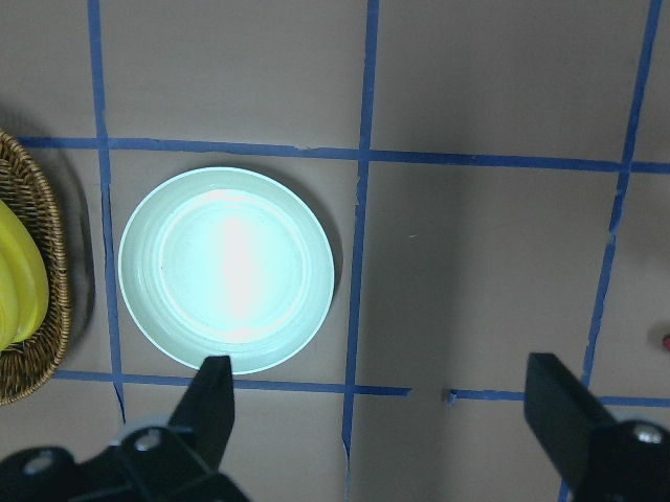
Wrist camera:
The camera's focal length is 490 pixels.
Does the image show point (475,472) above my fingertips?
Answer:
No.
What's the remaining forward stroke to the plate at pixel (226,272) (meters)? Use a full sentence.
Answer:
The approach depth from the fingertips to the plate at pixel (226,272) is about 0.301 meters.
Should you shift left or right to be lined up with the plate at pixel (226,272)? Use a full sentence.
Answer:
For alignment with the plate at pixel (226,272), the direction of travel is left.
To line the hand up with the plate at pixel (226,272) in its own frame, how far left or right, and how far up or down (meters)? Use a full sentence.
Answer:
To line the gripper up with the plate at pixel (226,272) in its own frame, it should move 0.130 meters to the left and 0.047 meters down.
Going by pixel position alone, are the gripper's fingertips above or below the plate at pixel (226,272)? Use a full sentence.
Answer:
In the picture, the gripper's fingertips are below the plate at pixel (226,272).
